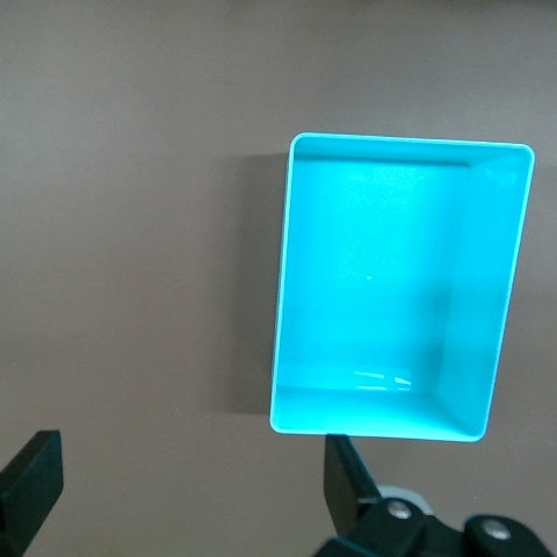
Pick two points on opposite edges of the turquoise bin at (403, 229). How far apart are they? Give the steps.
Actual span ≈ 25.2 cm
Edge pixels: (280, 280), (509, 296)
Apparent span = √((509 − 280)² + (296 − 280)²) = 230 px
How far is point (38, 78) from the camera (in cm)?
52.8
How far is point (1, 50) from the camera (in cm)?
52.3
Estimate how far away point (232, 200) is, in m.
0.55
